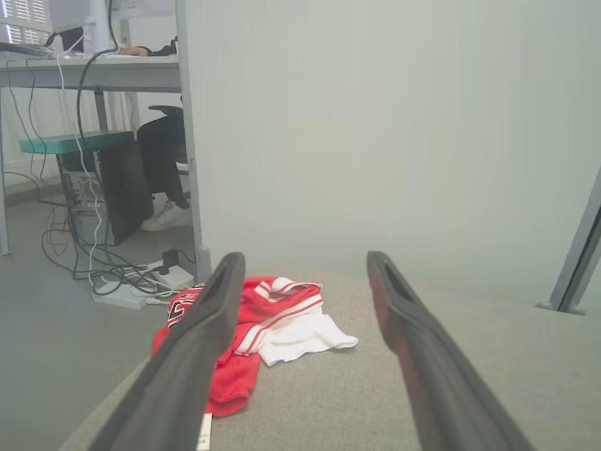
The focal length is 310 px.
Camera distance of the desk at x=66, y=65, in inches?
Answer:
35.5 inches.
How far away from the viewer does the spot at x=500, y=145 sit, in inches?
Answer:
25.6 inches.
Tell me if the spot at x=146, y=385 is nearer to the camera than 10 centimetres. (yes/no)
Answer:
Yes.
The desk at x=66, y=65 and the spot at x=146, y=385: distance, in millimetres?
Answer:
1174 millimetres.
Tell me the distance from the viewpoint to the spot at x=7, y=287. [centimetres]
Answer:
116.7 centimetres.
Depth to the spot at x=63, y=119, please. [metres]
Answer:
2.458 metres.
